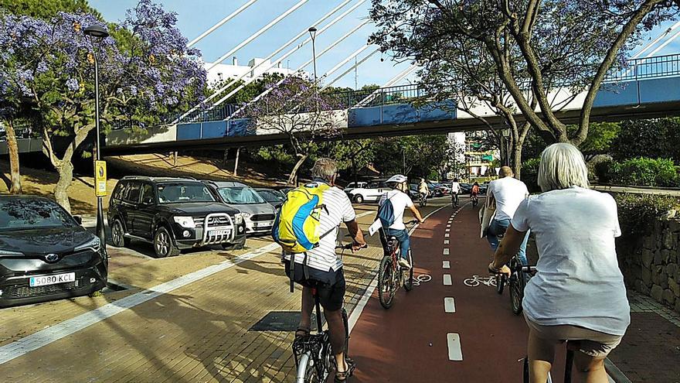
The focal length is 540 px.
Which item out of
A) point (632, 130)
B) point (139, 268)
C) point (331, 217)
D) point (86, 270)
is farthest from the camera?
point (632, 130)

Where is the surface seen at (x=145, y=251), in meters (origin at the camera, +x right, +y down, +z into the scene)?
(-4.81, 1.49, 13.24)

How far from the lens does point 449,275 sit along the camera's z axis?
988 centimetres

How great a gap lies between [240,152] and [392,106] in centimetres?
3052

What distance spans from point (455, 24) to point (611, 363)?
904 centimetres

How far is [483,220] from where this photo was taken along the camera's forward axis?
7.95 metres

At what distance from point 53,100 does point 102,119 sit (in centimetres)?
284

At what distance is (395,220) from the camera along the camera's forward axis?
770 cm

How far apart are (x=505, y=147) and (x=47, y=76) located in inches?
843

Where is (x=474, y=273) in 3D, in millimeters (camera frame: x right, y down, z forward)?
(2495, 1525, 9961)

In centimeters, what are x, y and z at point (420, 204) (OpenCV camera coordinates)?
(464, 76, 3078)

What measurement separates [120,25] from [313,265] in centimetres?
2198

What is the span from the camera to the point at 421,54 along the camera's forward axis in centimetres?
1559

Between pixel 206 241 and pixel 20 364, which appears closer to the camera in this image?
pixel 20 364

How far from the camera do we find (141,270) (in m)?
10.7

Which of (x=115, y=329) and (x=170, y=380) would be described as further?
(x=115, y=329)

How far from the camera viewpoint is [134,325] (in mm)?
6723

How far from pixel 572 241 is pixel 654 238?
5.53 metres

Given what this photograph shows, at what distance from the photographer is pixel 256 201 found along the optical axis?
16828mm

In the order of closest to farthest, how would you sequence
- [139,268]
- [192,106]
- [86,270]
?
[86,270]
[139,268]
[192,106]

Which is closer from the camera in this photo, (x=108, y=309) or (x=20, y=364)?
(x=20, y=364)

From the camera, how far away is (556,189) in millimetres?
2904

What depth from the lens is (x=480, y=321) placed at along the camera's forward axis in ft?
22.0
